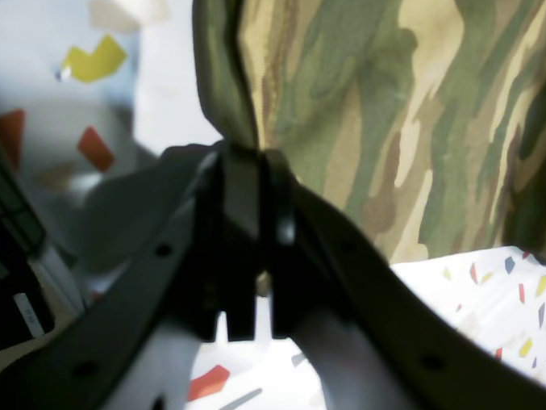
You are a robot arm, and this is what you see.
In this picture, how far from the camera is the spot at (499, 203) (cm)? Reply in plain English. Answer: The spot at (499, 203) is at a depth of 20.9 centimeters.
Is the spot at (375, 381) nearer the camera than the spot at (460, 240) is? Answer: yes
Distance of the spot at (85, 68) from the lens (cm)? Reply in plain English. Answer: The camera is separated from the spot at (85, 68) by 10.1 centimeters.
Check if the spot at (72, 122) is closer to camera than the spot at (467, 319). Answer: yes
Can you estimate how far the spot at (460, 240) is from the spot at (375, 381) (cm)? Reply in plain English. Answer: The segment joining the spot at (375, 381) and the spot at (460, 240) has a length of 15.2 centimeters.
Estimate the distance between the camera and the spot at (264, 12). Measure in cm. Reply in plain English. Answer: The estimated depth of the spot at (264, 12) from the camera is 10.2 centimeters.
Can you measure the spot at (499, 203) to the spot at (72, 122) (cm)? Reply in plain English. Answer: Going straight from the spot at (499, 203) to the spot at (72, 122) covers 18.6 centimeters.
